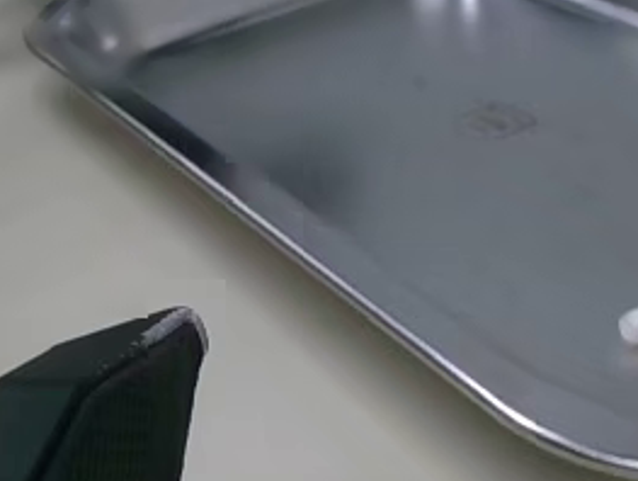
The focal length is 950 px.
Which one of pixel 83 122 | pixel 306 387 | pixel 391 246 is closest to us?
pixel 306 387

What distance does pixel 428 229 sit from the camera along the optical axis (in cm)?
24.8

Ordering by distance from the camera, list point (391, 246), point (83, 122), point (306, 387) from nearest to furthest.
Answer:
point (306, 387) → point (391, 246) → point (83, 122)

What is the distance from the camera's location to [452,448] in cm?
18.0

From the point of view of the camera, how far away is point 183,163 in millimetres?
259

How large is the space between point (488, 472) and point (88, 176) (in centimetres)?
16.9

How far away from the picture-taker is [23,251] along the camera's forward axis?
265mm

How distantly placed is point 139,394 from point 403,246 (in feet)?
0.529

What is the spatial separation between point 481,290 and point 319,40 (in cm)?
16.7

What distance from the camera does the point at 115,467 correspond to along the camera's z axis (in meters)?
0.079

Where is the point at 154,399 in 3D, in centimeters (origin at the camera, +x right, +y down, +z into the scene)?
(-1.5, 1.5, 8.9)

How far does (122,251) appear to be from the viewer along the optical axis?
257mm

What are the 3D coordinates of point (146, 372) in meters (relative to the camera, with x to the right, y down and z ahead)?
(-0.015, 0.012, 0.088)

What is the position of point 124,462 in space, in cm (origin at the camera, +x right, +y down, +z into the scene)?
(-1.6, 1.9, 8.1)

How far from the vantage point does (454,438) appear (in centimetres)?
18.3

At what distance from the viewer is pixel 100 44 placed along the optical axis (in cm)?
34.9

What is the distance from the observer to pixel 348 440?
7.34 inches

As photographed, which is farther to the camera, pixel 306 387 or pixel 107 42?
pixel 107 42

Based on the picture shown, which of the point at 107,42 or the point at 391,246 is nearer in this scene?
the point at 391,246

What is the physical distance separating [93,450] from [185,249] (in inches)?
7.10

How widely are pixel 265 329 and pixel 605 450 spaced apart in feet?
0.301

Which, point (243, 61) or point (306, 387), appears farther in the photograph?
point (243, 61)

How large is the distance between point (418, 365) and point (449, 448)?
26 millimetres
